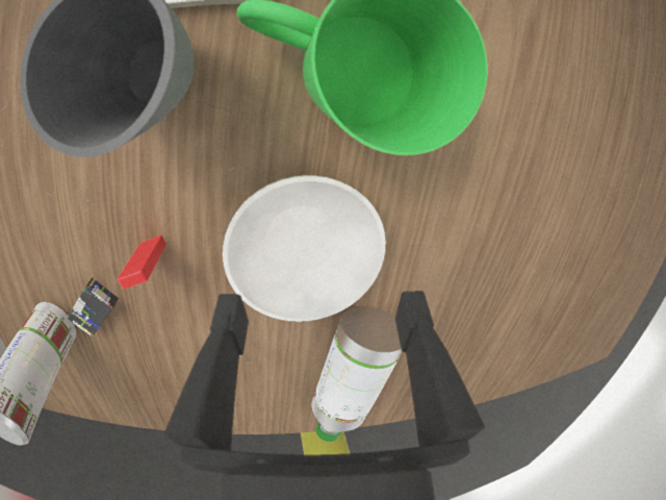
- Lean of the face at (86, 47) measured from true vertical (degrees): 8
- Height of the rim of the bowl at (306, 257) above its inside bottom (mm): 27
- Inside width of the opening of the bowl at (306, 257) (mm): 109
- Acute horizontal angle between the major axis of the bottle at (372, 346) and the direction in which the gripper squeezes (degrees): 76
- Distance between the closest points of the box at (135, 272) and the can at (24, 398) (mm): 121
